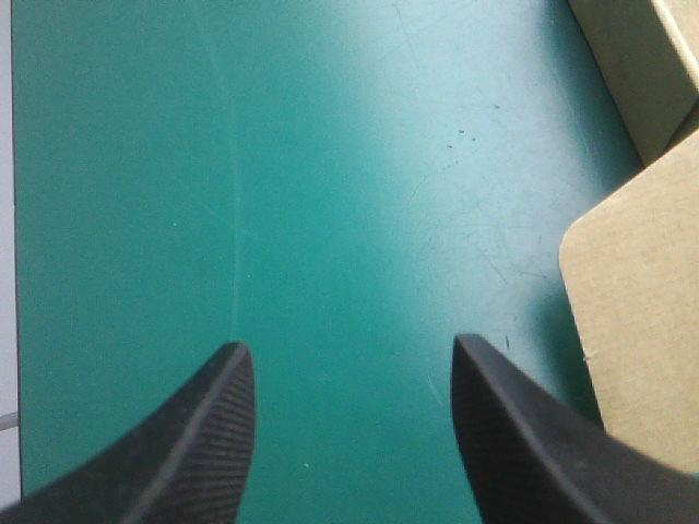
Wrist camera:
Could you tell me how far apart the box at (644, 316) and the spot at (143, 500) really are? -> Roughly 234 millimetres.
What's the z-distance of the box at (644, 316) from the camera? -> Roughly 239 millimetres.
Let me know the depth of the spot at (518, 25). -> Roughly 392 millimetres.
